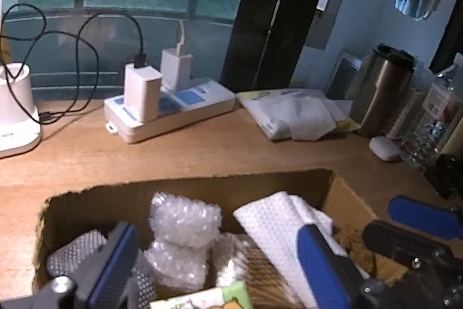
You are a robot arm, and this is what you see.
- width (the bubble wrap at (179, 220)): 3.3 centimetres
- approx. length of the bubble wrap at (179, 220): 5.0 centimetres
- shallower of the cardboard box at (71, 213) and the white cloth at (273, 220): the cardboard box
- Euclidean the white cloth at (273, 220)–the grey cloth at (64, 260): 15.6 centimetres
